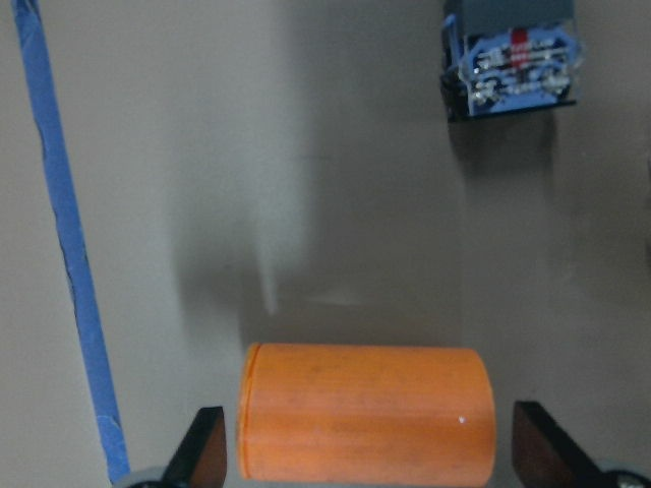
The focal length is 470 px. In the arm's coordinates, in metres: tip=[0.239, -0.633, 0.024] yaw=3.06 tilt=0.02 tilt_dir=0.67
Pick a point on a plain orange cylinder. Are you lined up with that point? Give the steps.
Plain orange cylinder: pixel (365, 407)
Going straight down, the gripper lands at: (364, 414)
Offset right in the image ≈ 0.000 m
Offset up in the image ≈ 0.009 m
Image right, in the arm's axes = (cos(yaw), sin(yaw)) = (cos(3.06), sin(3.06)) = (-0.997, 0.082)
Image up, in the arm's axes = (-sin(yaw), cos(yaw)) = (-0.082, -0.997)
Move = offset right × image right + offset up × image up = 0.000 × (-0.997, 0.082) + 0.009 × (-0.082, -0.997) = (-0.001, -0.009) m
New position = tip + move = (0.239, -0.633) + (-0.001, -0.009) = (0.238, -0.642) m
Distance to move = √((-0.001)² + (-0.009)²) = 0.009 m
Lined up (within 0.02 m)? 0.009 < 0.02, so yes
